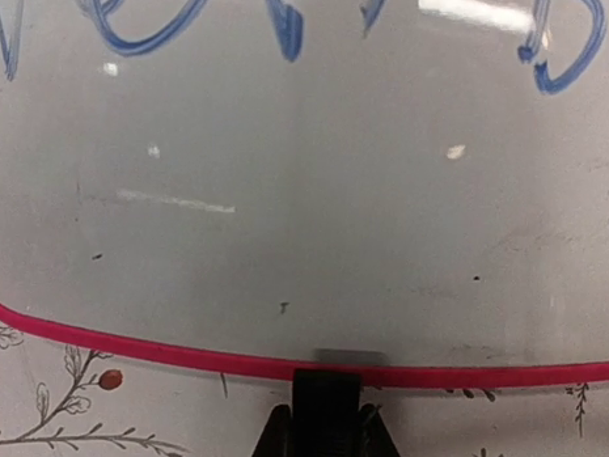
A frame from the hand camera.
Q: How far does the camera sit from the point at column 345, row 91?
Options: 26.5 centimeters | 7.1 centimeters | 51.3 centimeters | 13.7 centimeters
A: 7.1 centimeters
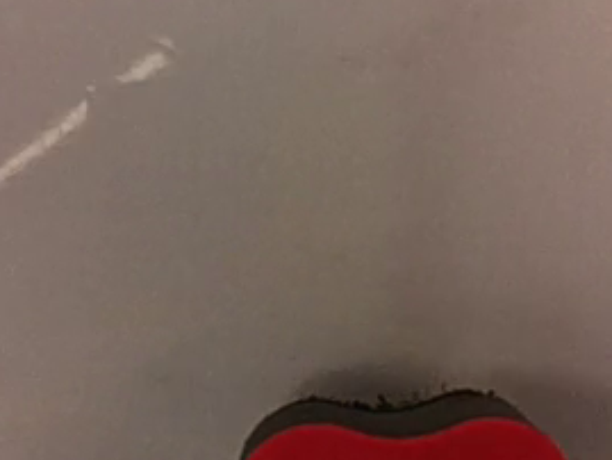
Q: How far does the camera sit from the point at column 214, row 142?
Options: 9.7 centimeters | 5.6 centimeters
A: 9.7 centimeters
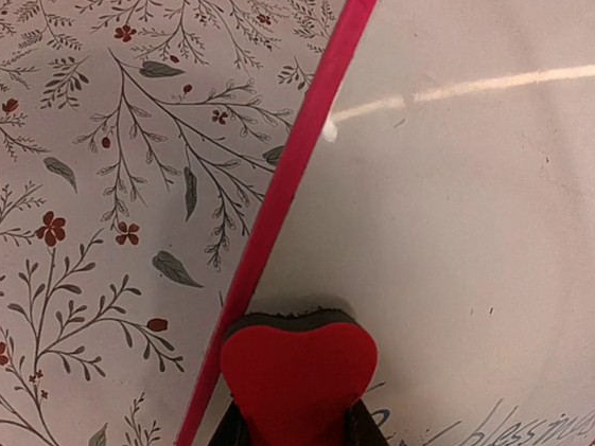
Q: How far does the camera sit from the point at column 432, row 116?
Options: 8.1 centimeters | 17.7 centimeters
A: 8.1 centimeters
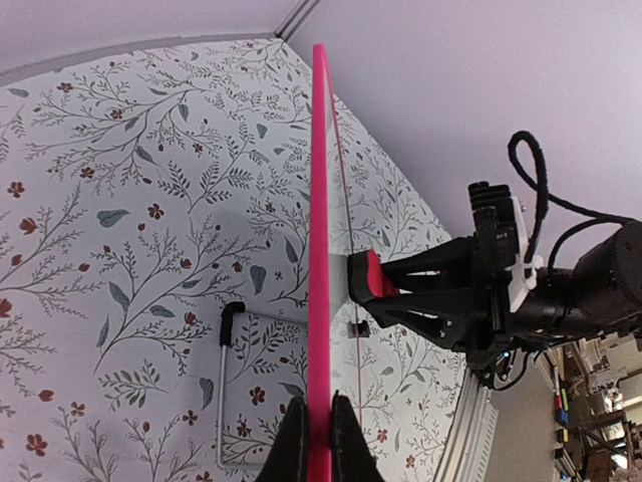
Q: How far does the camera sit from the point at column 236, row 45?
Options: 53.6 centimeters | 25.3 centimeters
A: 53.6 centimeters
